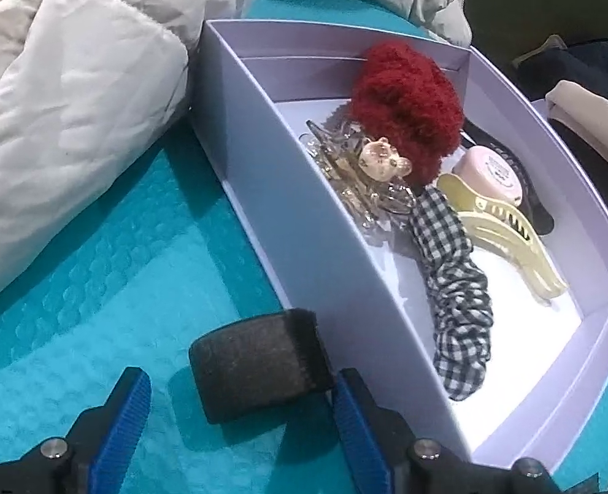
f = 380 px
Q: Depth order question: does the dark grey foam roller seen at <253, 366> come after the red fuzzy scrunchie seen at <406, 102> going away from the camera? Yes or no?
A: no
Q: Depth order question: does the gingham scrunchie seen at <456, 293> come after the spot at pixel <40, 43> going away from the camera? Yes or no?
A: yes
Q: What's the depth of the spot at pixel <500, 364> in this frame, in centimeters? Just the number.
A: 17.6
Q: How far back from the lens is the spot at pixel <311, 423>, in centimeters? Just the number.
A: 13.1
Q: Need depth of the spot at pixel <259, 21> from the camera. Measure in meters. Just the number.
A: 0.160
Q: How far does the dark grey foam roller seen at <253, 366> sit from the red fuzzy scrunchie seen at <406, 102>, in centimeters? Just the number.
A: 13.0
